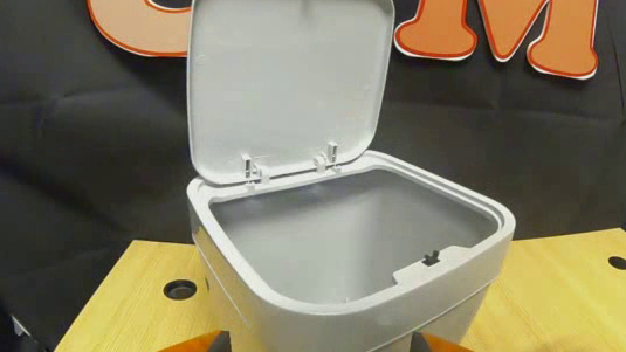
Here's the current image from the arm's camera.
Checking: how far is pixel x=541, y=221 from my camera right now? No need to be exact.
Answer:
67 cm
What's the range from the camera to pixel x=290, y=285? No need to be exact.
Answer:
46 cm
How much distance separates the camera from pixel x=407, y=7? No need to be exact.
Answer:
43 cm
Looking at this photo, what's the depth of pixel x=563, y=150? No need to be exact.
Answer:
57 cm
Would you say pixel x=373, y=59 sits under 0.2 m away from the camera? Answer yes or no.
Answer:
no
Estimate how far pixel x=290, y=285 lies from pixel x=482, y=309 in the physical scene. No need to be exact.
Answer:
33 cm
